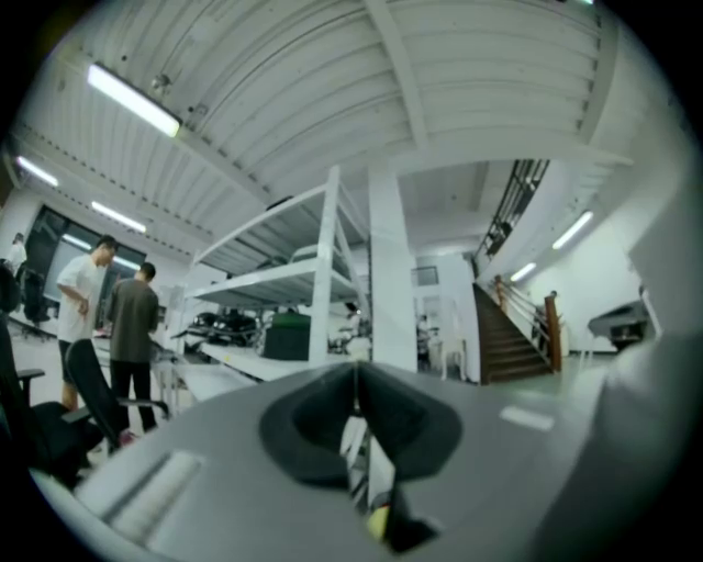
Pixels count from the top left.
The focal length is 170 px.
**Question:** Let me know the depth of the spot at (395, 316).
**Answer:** 34.9 in

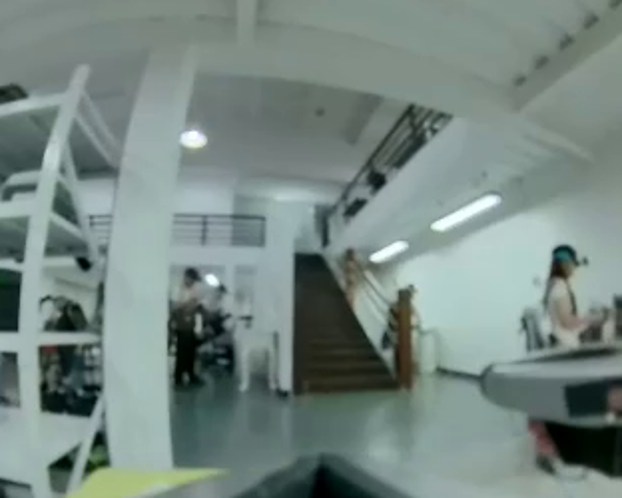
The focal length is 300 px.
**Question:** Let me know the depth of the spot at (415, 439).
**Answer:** 74.5 in

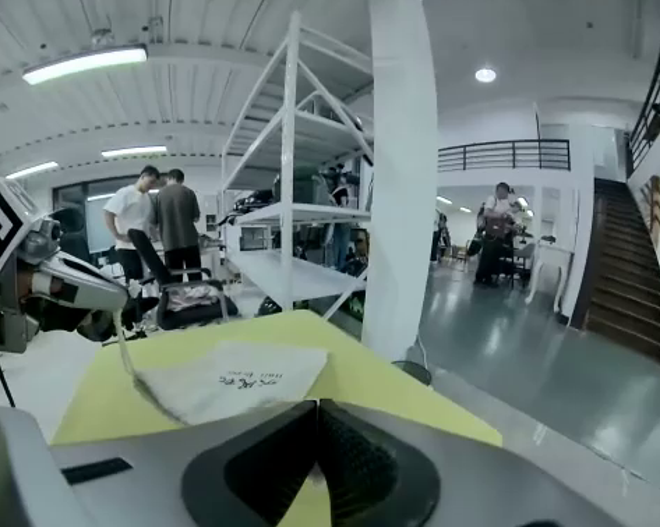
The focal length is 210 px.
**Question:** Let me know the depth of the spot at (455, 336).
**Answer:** 56.8 in

